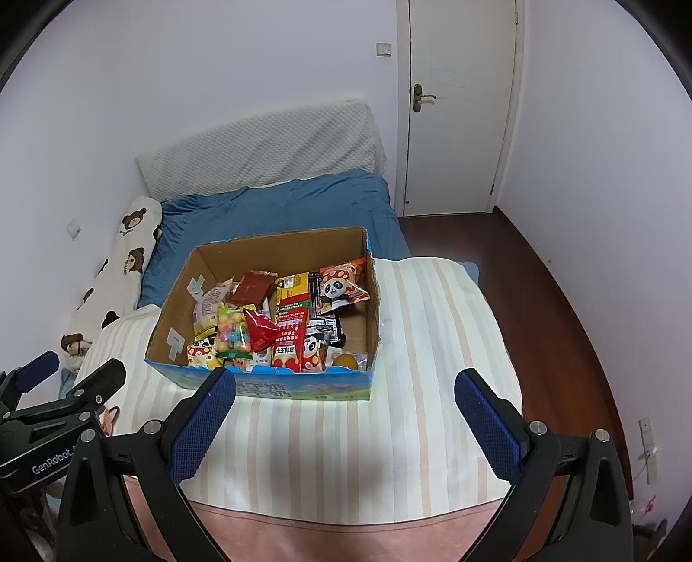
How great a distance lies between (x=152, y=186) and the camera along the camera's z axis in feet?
4.40

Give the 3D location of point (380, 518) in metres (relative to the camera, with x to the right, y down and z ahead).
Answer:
(0.046, 0.287, 0.246)

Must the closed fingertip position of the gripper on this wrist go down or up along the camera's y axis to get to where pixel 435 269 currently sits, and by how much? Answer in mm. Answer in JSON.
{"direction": "up", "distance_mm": 80}

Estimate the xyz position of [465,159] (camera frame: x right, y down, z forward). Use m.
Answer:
(0.861, -0.946, 1.587)

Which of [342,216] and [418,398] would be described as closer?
[418,398]

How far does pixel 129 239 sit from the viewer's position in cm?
105.3

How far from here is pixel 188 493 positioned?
26.9 cm

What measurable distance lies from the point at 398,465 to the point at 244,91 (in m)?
1.71

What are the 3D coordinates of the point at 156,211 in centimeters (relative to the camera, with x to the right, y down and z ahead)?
(-110.0, -47.5, 122.5)

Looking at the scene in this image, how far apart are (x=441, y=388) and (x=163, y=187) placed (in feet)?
6.18

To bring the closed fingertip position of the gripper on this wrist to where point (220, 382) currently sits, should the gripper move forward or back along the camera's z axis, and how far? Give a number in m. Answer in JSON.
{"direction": "back", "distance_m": 0.032}

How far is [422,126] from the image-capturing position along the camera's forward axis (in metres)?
1.40

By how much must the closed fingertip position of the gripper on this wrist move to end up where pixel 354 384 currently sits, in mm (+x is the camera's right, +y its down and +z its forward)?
(10, 72, 172)

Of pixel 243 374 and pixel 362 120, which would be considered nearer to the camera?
pixel 243 374

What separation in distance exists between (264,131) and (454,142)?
4.010 ft

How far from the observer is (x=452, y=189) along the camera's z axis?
178.3 cm

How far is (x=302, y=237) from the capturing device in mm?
443

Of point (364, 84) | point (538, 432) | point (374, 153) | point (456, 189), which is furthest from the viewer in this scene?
point (456, 189)

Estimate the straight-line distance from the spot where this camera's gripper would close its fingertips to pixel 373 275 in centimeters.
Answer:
24.2

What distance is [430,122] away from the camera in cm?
137.5

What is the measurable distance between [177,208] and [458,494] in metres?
1.83

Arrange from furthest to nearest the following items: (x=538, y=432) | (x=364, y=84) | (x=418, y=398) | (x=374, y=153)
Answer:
1. (x=374, y=153)
2. (x=364, y=84)
3. (x=418, y=398)
4. (x=538, y=432)

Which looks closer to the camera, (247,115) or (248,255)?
(248,255)

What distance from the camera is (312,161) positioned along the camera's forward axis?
1.45 metres

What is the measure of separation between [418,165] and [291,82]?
99.1cm

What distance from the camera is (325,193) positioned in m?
1.33

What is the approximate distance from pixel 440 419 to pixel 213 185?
1713mm
